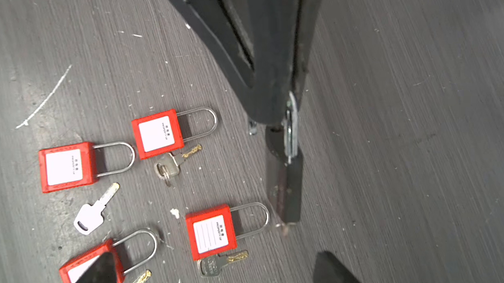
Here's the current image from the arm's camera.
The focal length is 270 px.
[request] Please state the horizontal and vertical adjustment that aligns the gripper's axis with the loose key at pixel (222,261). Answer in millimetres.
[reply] Move 7 mm right and 175 mm down.
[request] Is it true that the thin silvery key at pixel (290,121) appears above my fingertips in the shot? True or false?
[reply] True.
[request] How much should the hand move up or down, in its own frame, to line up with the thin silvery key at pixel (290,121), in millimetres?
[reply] You'd move 36 mm up.
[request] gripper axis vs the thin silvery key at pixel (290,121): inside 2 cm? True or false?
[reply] false
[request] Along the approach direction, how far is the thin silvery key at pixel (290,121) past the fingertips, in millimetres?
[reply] Around 29 mm to go.
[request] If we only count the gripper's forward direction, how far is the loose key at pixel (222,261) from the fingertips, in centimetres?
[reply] Roughly 12.6 cm ahead of the tips.
